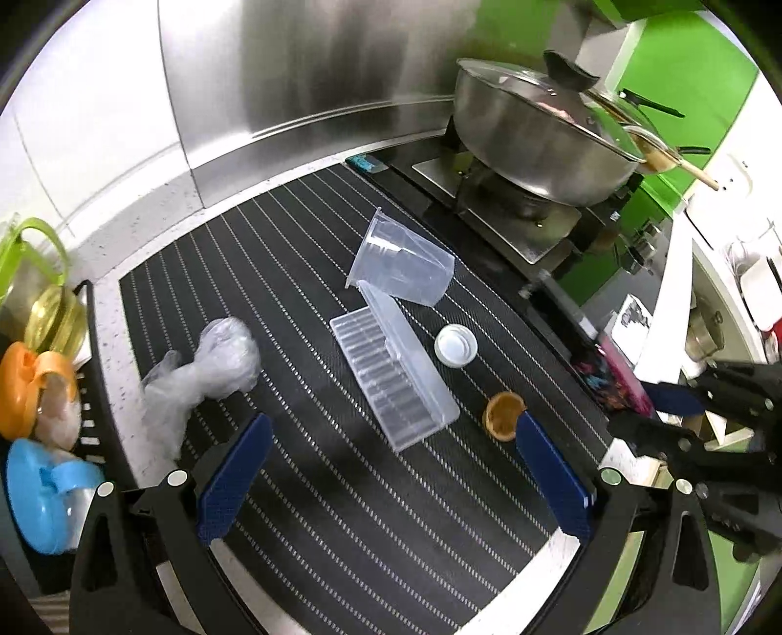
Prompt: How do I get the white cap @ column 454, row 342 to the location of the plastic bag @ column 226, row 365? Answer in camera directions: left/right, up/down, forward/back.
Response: left 15.5 cm / down 1.3 cm / back 5.2 cm

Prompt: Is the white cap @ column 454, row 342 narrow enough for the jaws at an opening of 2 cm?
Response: no

